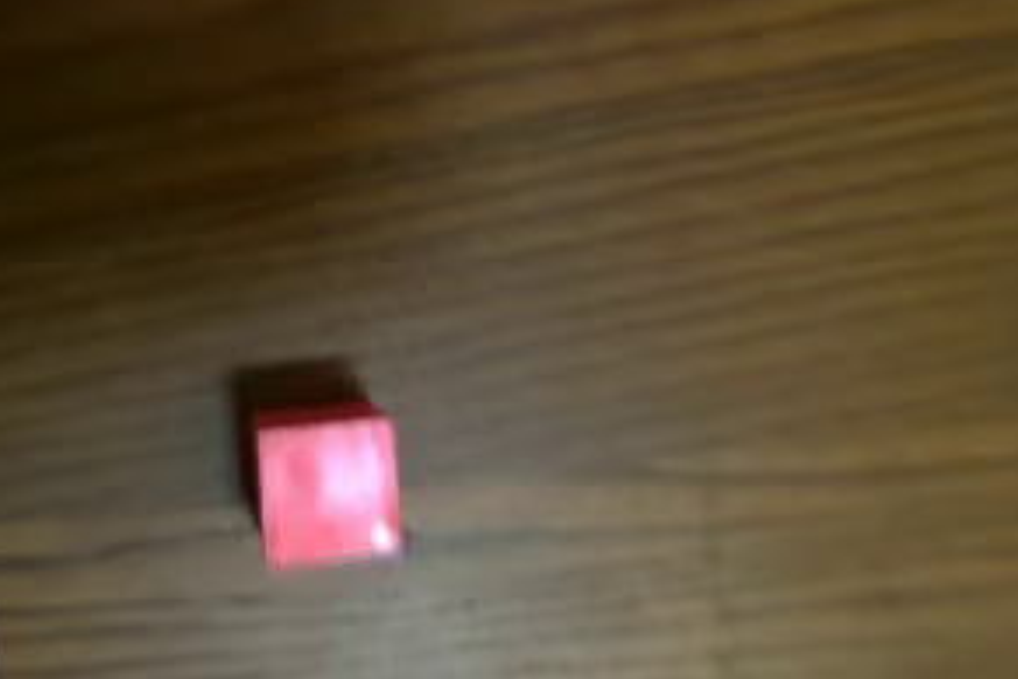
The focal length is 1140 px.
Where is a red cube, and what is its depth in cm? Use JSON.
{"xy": [323, 449], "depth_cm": 22.9}
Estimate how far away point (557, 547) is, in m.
0.265
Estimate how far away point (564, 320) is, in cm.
27.1
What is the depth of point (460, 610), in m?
0.258
